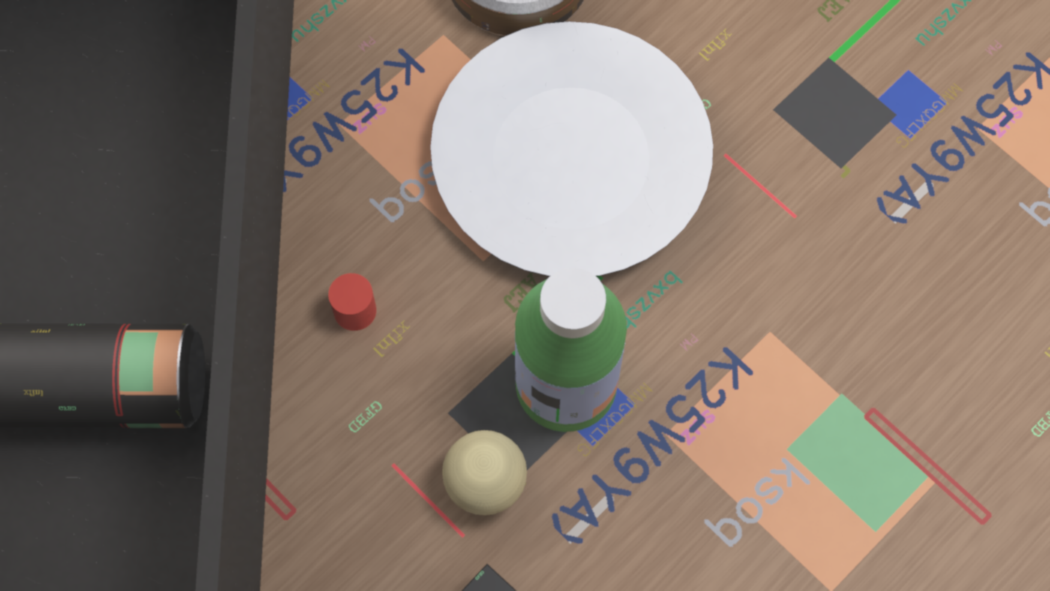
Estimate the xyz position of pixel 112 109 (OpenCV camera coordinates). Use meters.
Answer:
(-0.232, -0.105, 0.954)

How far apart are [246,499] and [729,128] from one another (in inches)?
13.46

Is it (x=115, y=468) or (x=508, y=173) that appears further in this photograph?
(x=508, y=173)

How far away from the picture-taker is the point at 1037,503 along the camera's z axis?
87.8 centimetres

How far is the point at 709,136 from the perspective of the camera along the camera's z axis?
0.931 m

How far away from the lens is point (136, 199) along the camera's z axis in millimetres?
934

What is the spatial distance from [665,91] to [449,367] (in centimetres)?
19.7

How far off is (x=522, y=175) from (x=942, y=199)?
0.232 meters

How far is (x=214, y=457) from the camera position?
762mm

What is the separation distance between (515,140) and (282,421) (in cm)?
20.3

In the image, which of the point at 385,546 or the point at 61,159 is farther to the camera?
the point at 61,159

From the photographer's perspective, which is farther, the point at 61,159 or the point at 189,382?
the point at 61,159

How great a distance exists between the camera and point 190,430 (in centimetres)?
88.8

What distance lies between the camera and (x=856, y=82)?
0.964 metres

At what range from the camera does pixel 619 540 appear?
0.871 meters

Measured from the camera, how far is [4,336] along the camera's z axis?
2.800 ft

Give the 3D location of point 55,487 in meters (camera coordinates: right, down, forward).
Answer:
(-0.242, 0.099, 0.877)
